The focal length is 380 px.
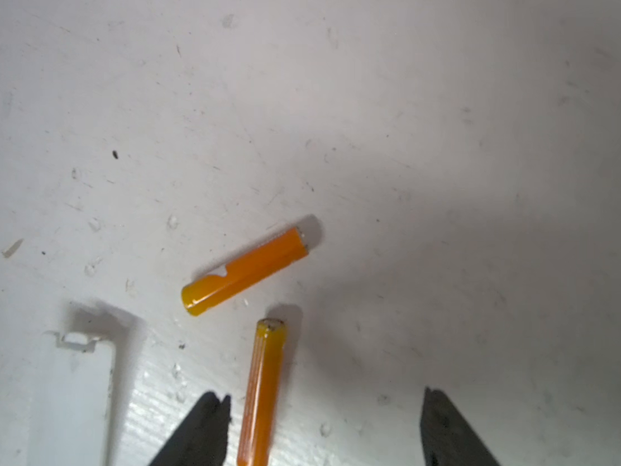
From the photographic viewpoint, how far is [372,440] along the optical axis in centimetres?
13.3

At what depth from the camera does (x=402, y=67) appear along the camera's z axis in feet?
0.424

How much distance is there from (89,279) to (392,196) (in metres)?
0.109

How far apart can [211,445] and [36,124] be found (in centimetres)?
12.0

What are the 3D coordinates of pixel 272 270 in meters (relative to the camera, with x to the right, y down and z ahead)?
(-0.012, 0.011, 0.126)

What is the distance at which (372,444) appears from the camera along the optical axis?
133mm

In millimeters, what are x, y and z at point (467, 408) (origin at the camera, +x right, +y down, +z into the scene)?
(53, 55, 131)

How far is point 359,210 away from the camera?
0.131 meters

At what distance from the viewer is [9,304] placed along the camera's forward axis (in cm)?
13.7

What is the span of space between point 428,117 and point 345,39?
1.56 inches

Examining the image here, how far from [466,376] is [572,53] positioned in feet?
0.372

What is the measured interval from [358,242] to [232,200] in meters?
0.046

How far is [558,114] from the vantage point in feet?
0.418

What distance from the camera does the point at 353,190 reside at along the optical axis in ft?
0.430

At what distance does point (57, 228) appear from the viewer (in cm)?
13.6

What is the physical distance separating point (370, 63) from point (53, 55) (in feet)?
0.375

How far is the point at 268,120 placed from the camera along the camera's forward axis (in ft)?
0.431

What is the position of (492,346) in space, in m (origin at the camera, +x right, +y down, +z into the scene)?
(0.062, 0.036, 0.130)
